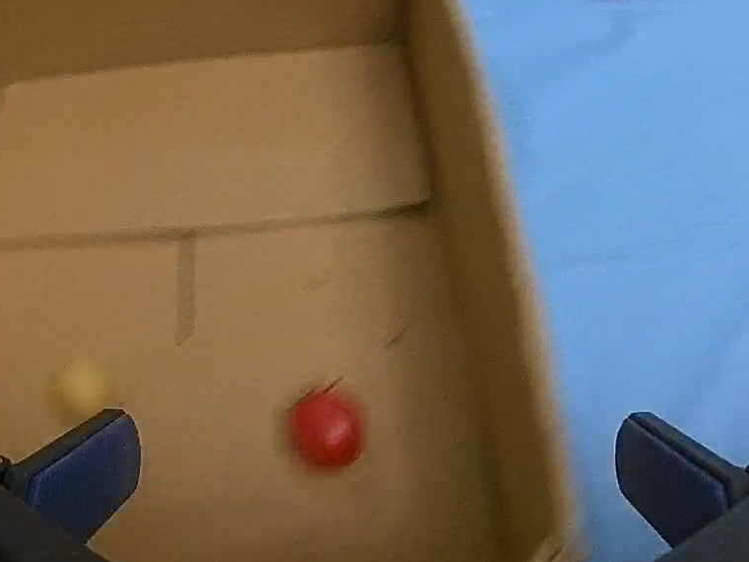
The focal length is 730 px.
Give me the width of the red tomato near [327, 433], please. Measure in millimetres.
31 mm.
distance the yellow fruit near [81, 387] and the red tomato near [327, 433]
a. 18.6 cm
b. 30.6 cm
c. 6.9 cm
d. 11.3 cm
d.
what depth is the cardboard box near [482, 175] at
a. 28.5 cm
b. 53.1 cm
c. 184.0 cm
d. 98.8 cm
a.
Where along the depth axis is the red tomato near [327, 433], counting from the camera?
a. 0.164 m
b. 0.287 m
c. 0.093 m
b.
